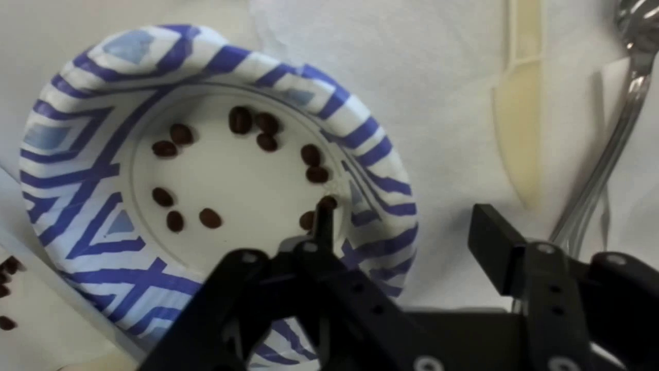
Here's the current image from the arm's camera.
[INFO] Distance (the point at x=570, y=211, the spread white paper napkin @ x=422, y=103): 0.08 m.
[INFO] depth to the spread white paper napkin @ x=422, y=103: 0.15 m.
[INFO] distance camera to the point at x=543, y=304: 0.09 m.
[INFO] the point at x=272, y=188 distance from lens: 0.17 m.
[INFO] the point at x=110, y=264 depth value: 0.17 m.
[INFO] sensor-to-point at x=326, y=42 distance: 0.14 m.
